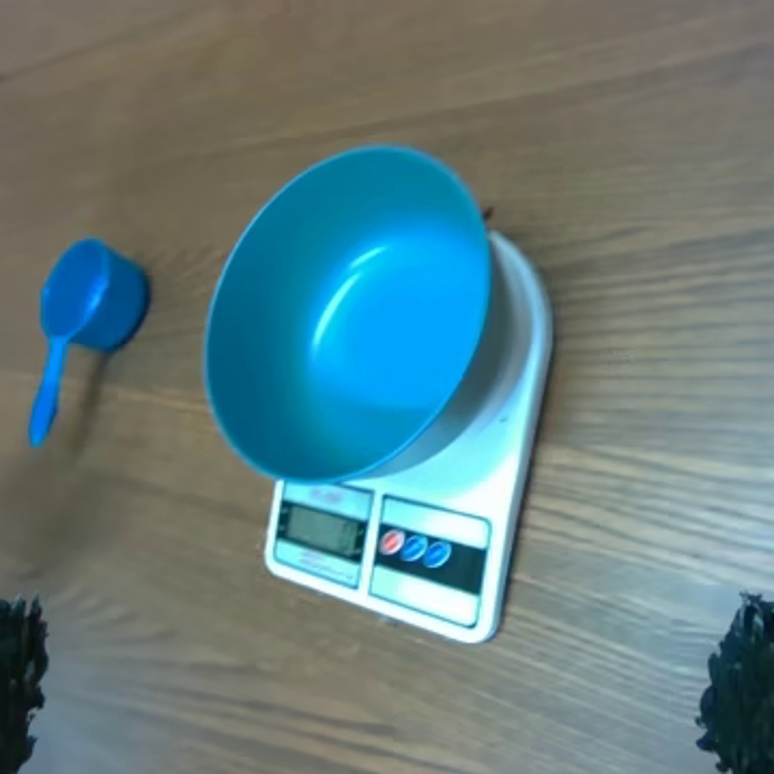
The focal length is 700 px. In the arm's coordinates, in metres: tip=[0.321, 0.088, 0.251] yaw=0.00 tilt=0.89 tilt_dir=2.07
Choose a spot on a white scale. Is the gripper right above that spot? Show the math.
White scale: at (396, 540)
Spot straight below the gripper: (685, 626)
Offset right in the picture ≈ -0.138 m
Offset up in the picture ≈ 0.042 m
Picture right, in the arm's axes = (cos(yaw), sin(yaw)) = (cos(0.00), sin(0.00)) = (1.000, 0.000)
Picture up, in the arm's axes = (-sin(yaw), cos(yaw)) = (0.000, 1.000)
Move = offset right × picture right + offset up × picture up = -0.138 × (1.000, 0.000) + 0.042 × (0.000, 1.000) = (-0.138, 0.042) m
New position = tip + move = (0.321, 0.088) + (-0.138, 0.042) = (0.183, 0.130) m
Length of the move = √((-0.138)² + 0.042²) = 0.144 m
Lined up (within 0.02 m)? 0.144 ≥ 0.02, so no
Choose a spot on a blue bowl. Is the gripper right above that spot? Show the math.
Blue bowl: at (347, 312)
Spot straight below the gripper: (685, 626)
Offset right in the picture ≈ -0.158 m
Offset up in the picture ≈ 0.170 m
Picture right, in the arm's axes = (cos(yaw), sin(yaw)) = (cos(0.00), sin(0.00)) = (1.000, 0.000)
Picture up, in the arm's axes = (-sin(yaw), cos(yaw)) = (0.000, 1.000)
Move = offset right × picture right + offset up × picture up = -0.158 × (1.000, 0.000) + 0.170 × (0.000, 1.000) = (-0.158, 0.170) m
New position = tip + move = (0.321, 0.088) + (-0.158, 0.170) = (0.163, 0.258) m
Length of the move = √((-0.158)² + 0.170²) = 0.232 m
Lined up (within 0.02 m)? 0.232 ≥ 0.02, so no
